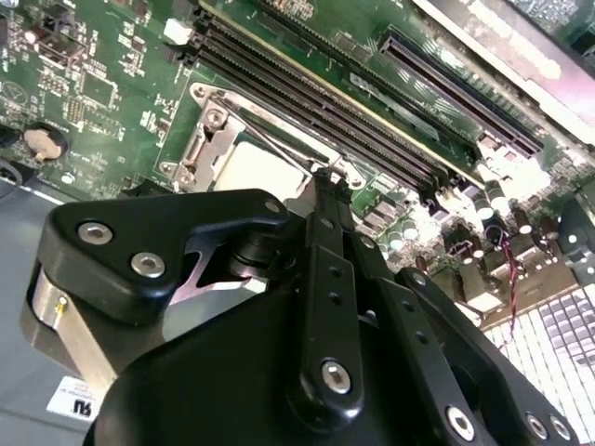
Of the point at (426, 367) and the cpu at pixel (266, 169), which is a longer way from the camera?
cpu at pixel (266, 169)
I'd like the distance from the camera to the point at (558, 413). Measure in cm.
8.3
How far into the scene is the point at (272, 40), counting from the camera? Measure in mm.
131
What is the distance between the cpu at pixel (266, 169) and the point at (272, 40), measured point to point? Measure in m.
0.075
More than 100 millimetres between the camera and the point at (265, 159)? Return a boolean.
true
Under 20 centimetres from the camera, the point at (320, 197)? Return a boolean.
true
